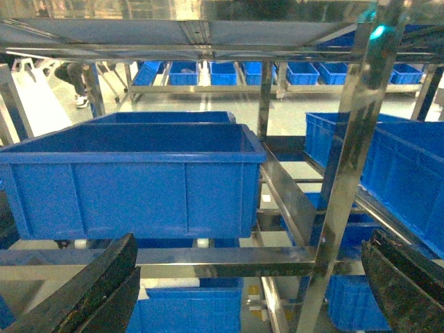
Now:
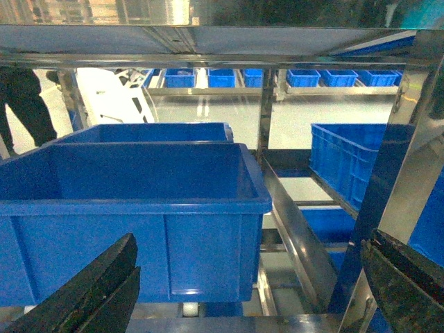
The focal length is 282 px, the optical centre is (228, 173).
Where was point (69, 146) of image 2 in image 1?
[94, 125]
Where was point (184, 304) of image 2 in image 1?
[198, 239]
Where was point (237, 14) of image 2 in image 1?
[242, 11]
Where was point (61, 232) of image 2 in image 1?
[106, 177]
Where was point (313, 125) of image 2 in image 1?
[307, 113]
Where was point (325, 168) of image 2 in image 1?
[317, 151]
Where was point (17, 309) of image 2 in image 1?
[67, 242]
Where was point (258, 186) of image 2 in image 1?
[256, 145]
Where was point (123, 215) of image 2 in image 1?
[154, 163]
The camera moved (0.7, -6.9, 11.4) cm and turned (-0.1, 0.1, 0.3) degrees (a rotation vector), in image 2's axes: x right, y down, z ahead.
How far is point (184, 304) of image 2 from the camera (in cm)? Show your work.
Match in image 1: (198, 239)
Lens distortion: small
Without the rotation = (198, 239) rotated by (0.1, -0.1, -0.3) degrees = (198, 239)
Parallax in y = 239 - 304 = -65 px
Pixels from centre = 239 - 173 = 66 px
Depth = (focal length * move down - pixels from centre * move ahead) / parallax = (282 * (-6.9) - 66 * 11.4) / (-65) = (-1945.8 - 752.4) / (-65) = -2698.2 / (-65) = 41.5 cm
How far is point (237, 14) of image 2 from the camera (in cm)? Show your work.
Match in image 1: (242, 11)
Lens distortion: small
Without the rotation = (242, 11) rotated by (0.1, -0.1, -0.3) degrees = (241, 10)
Parallax in x = 241 - 237 = 4 px, too small to triangulate
Estimated depth ~ 17.9 cm
